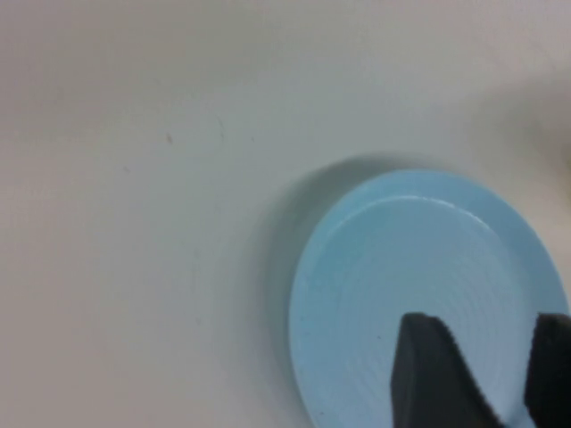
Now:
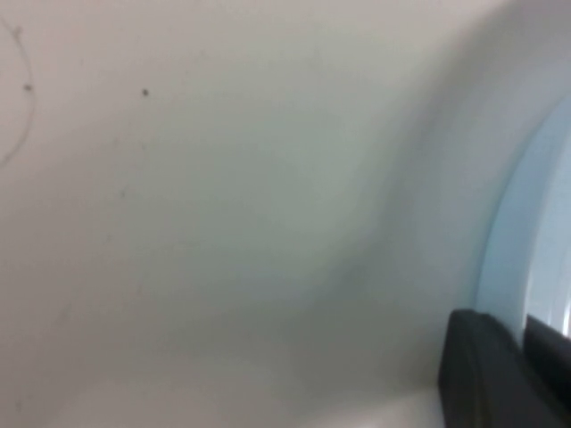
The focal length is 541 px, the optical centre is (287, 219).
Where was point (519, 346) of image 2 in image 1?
on the gripper
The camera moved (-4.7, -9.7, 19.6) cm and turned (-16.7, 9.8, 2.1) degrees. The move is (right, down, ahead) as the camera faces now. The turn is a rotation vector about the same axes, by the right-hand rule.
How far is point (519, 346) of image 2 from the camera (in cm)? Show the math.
Match in image 1: it moves with the camera, so can't triangulate
Estimated depth ≈ 10.1 cm
